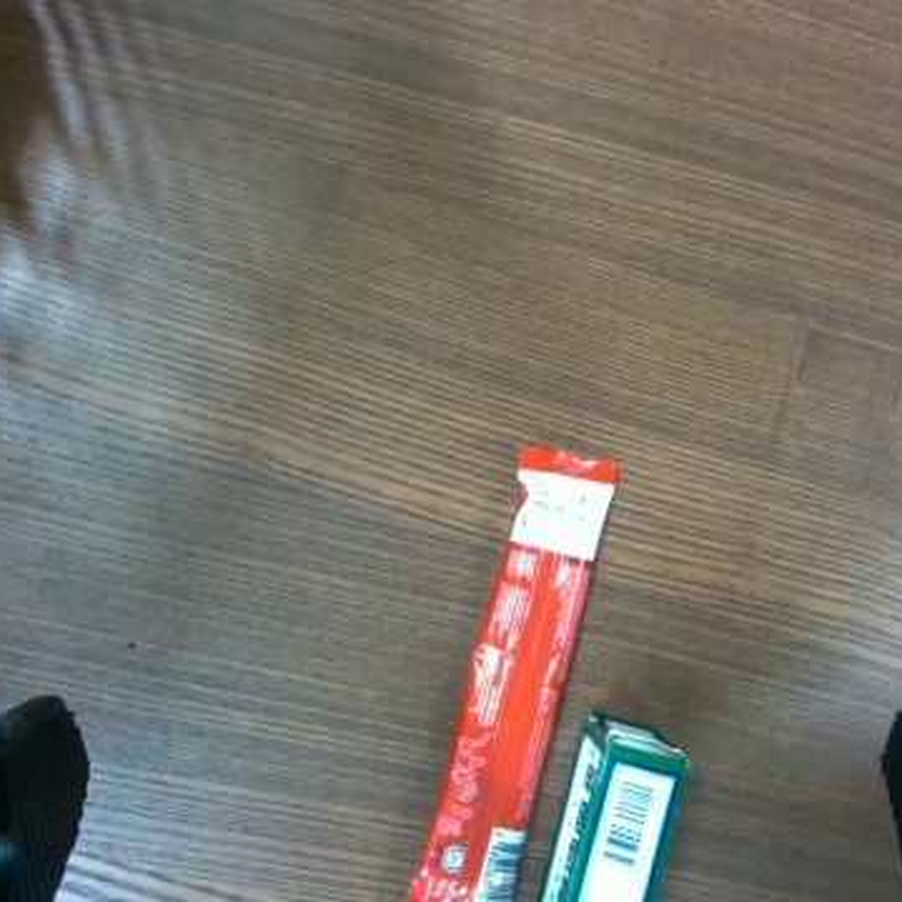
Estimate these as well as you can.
Query: The green box at (617, 815) must be brought in line with the gripper. Does it move left or right in the image?
Result: left
Query: In the displayed image, does the green box at (617, 815) lie down or up relative to the red stick packet at (532, 657)?
Result: down
Query: If the robot moves its gripper to the left, does the gripper head away from the red stick packet at (532, 657)? Yes or no?
Result: Yes
